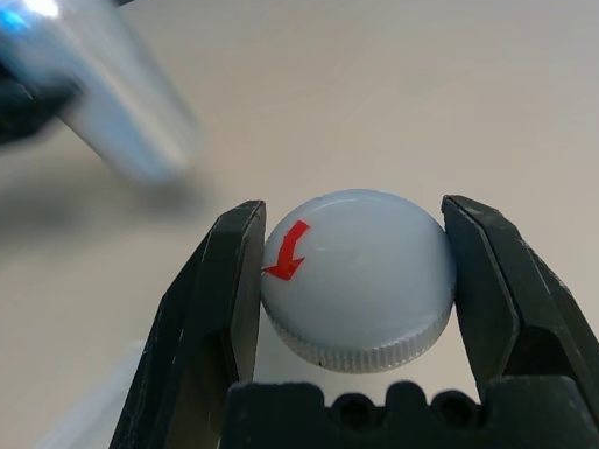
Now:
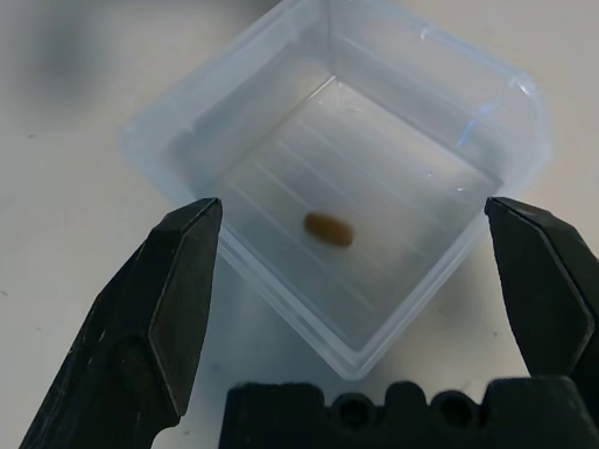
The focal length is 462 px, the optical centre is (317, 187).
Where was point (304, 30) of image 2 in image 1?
hidden
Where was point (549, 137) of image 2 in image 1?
hidden
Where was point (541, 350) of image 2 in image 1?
on the gripper
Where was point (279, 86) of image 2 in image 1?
hidden
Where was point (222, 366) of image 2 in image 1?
out of view
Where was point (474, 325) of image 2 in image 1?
out of view
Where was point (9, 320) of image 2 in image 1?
out of view
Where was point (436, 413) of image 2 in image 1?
on the gripper
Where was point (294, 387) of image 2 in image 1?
on the gripper
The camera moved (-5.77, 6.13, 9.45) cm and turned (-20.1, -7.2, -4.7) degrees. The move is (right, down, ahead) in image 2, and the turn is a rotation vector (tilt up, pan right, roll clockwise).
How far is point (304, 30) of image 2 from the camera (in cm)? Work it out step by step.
In image 1: hidden, so can't triangulate
Depth by eye ≈ 18.7 cm
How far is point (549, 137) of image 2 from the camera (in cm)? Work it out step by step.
In image 1: hidden, so can't triangulate
Depth by eye ≈ 17.9 cm
